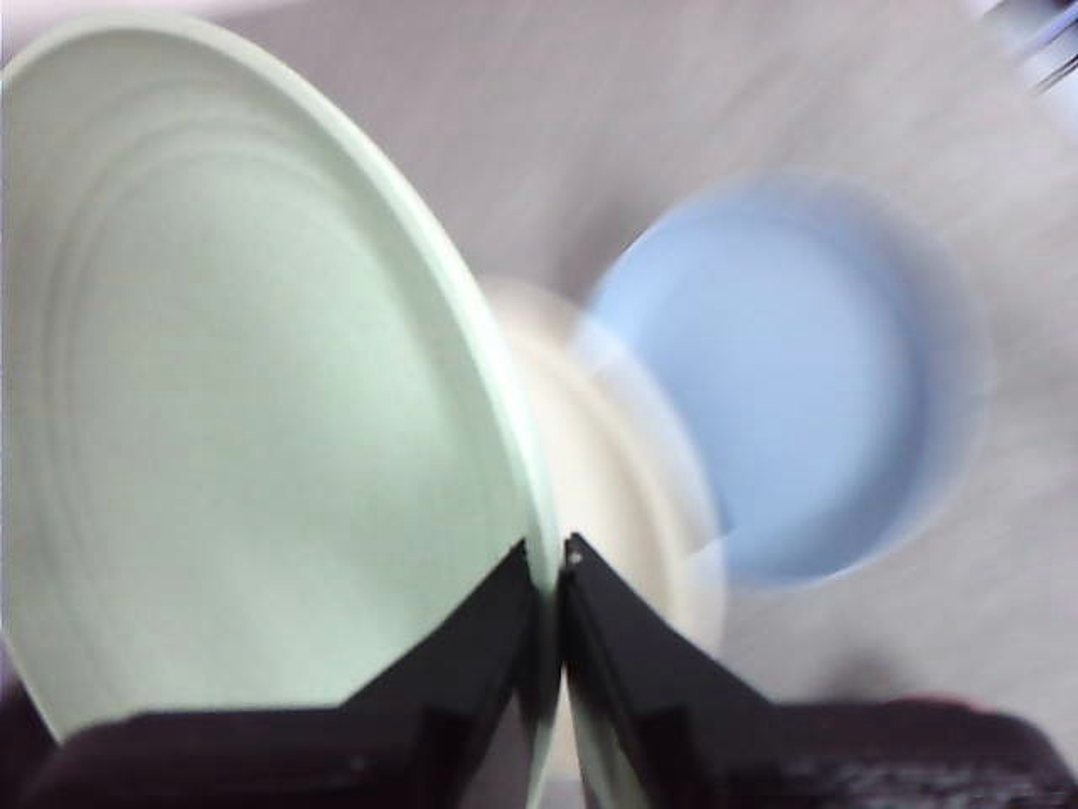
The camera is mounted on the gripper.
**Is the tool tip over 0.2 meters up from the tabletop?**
yes

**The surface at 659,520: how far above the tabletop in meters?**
0.170 meters

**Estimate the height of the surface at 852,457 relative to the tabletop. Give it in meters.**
0.107 meters

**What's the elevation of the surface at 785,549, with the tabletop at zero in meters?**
0.068 meters

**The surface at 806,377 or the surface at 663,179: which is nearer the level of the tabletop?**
the surface at 663,179

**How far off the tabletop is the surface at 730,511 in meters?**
0.057 meters

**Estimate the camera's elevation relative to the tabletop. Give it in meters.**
0.423 meters

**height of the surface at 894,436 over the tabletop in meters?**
0.125 meters

